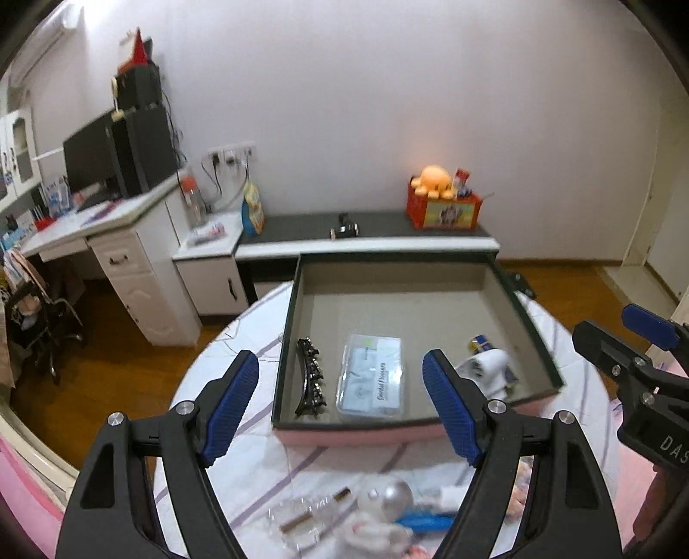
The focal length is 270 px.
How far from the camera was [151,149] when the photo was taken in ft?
2.659

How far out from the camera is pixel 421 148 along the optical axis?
1.125 metres

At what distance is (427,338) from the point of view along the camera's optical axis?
305mm

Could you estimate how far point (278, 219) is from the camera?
1.276 metres

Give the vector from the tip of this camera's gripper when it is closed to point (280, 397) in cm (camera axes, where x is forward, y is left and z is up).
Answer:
(7.0, 4.7, -5.9)

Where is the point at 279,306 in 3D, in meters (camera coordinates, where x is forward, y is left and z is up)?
(0.360, 0.081, -0.032)

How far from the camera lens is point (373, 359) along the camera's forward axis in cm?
24.8

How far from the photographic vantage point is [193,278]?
1.064m

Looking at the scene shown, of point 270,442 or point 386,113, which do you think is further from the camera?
point 386,113

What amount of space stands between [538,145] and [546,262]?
0.958 m

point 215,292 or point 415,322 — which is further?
point 215,292

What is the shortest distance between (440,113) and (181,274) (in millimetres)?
1421

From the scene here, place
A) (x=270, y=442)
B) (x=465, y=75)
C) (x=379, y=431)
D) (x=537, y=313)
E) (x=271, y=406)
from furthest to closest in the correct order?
(x=465, y=75), (x=537, y=313), (x=271, y=406), (x=270, y=442), (x=379, y=431)

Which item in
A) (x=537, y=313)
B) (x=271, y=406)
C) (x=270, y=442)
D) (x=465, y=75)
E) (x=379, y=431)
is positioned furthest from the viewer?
(x=465, y=75)

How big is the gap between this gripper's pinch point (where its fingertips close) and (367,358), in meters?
0.128

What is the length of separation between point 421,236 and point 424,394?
963 mm

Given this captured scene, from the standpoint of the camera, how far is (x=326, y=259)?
1.178 ft

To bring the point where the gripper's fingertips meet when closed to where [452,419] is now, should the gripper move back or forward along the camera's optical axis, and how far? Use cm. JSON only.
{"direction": "back", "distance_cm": 5.6}

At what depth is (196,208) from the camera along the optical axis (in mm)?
1115

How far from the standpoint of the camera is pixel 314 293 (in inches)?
14.56

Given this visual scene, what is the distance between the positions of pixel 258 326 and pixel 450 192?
1052 mm

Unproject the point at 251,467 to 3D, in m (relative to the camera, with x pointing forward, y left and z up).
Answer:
(0.191, 0.079, -0.169)

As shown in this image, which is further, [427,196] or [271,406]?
[427,196]

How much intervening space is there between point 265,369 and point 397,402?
150 millimetres

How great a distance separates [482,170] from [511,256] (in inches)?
28.10

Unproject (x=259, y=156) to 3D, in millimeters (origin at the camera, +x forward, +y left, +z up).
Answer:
(1112, 375, 600)

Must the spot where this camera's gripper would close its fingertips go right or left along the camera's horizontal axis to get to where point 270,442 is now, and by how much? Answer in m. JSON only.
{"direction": "left", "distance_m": 0.064}
